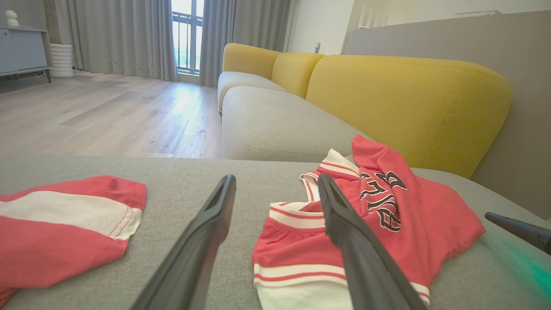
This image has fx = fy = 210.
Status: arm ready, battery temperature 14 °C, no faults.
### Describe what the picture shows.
An open gripper reaches over red and white clothing on a grey cushioned surface, with a yellow-backed sofa, a wooden floor and grey curtains behind.

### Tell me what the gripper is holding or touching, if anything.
The gripper's jaws are open and don't appear to be holding anything.

### Is the spot at pixel <293, 20> less than 4ft away from where the picture was taken?
no

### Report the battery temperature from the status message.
14 °C

### For this image, determine the depth of the garment near <388, 223>.
I'd say 0.8ft.

### Find the distance between the yellow backrest near <408, 98> and the camera.
I'd say 2.5ft.

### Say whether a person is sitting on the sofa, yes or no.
No, nobody is sitting there.

